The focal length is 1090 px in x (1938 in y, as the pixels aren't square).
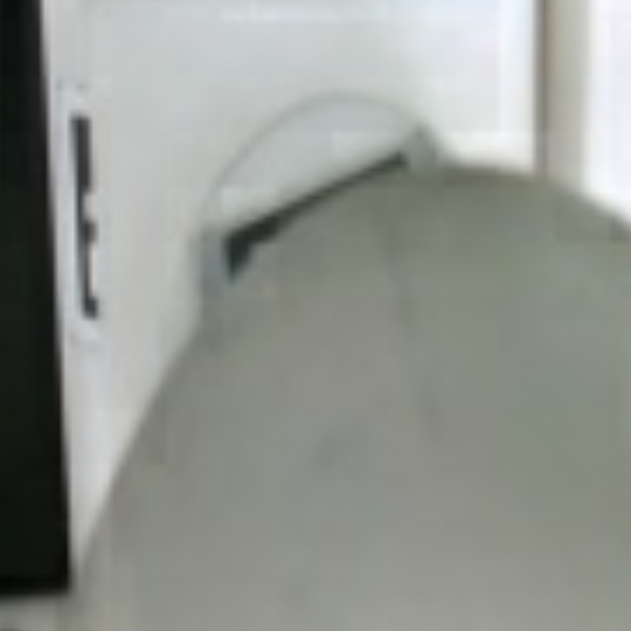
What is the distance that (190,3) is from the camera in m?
0.13

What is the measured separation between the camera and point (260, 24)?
0.443 ft

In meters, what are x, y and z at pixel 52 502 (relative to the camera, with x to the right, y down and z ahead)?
(-0.048, 0.019, 0.208)

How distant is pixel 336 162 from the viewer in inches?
5.44

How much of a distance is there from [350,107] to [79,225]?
7.3 centimetres

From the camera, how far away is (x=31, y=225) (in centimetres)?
19.9

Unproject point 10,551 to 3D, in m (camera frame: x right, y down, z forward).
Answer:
(-0.056, 0.024, 0.209)

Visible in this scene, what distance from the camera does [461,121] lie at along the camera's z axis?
0.14 m

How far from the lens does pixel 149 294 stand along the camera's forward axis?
0.14 metres

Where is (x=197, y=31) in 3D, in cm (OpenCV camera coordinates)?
(-1.4, -2.0, 13.5)

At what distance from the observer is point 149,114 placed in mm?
136

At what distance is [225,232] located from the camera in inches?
5.46

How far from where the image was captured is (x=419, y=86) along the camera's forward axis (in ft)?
0.45
